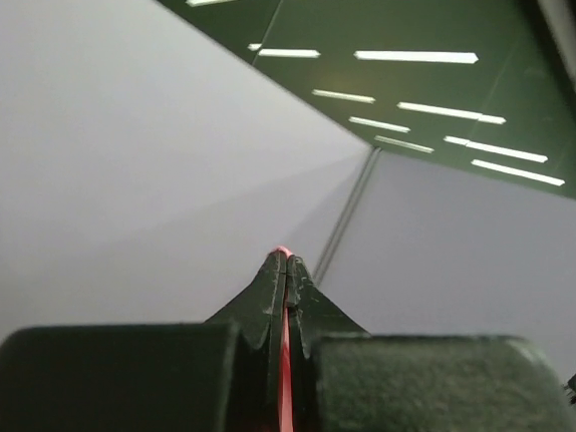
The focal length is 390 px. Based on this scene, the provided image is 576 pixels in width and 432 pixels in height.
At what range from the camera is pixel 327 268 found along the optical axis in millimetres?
1280

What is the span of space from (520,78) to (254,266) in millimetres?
1966

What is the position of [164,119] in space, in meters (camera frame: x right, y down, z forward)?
(-0.268, -0.209, 0.846)

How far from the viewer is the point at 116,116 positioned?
788mm

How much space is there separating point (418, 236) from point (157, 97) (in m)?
0.783

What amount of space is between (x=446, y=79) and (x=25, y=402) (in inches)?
79.75

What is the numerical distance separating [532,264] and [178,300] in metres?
0.881

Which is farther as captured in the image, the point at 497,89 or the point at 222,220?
the point at 497,89

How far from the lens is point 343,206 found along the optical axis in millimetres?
1276

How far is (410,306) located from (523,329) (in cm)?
27.5

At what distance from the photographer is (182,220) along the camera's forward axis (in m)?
0.948

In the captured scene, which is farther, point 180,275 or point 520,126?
point 520,126

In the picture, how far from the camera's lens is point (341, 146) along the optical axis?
1188mm

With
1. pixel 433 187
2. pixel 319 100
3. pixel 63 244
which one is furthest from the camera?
pixel 319 100

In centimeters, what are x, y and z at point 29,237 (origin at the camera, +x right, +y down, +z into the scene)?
(-50.5, 4.1, 76.3)

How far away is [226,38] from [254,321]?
1.170 metres

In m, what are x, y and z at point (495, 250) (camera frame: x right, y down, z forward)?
(0.528, 0.087, 0.984)

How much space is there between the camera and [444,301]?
1026 millimetres

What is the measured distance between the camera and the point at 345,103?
4.883 ft

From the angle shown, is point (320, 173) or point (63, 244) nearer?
point (63, 244)

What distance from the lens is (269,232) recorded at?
112.2 cm

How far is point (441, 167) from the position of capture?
3.744 feet

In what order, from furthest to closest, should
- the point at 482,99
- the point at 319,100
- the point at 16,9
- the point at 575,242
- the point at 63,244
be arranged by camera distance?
the point at 482,99, the point at 319,100, the point at 575,242, the point at 63,244, the point at 16,9
